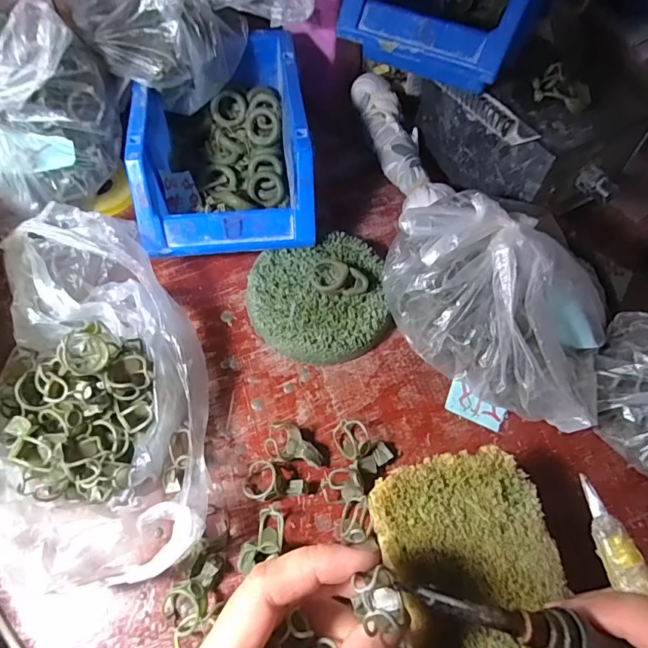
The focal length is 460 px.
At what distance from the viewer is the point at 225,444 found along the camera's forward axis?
29.4 cm

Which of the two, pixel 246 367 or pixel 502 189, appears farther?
pixel 502 189

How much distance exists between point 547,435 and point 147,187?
1.037 feet

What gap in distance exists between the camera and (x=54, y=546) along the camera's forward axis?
0.747 ft

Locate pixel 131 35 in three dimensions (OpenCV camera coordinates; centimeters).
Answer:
(-13.0, -19.5, 31.1)

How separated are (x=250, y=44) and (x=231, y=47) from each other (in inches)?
0.98

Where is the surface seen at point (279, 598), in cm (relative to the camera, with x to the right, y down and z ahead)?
(-1.7, 10.6, 17.8)

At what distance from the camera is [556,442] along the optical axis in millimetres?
309

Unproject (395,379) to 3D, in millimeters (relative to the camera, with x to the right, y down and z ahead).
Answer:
(50, 39, 323)

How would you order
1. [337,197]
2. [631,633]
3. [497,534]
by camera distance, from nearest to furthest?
[631,633]
[497,534]
[337,197]

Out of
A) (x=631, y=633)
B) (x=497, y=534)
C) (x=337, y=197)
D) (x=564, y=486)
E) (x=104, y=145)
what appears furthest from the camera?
(x=337, y=197)

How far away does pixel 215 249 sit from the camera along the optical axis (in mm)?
332

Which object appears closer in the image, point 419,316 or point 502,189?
point 419,316

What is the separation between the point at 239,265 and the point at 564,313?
9.17 inches

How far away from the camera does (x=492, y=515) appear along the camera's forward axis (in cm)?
24.5

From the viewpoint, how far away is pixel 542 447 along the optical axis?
30.8 centimetres

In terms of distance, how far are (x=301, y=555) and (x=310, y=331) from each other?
154 millimetres

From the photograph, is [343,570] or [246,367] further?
[246,367]

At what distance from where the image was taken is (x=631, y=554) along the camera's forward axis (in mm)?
202

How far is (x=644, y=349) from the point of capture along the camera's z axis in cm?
28.1

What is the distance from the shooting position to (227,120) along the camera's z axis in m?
0.40

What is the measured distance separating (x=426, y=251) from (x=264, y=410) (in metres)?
0.15

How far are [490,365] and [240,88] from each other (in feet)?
1.01
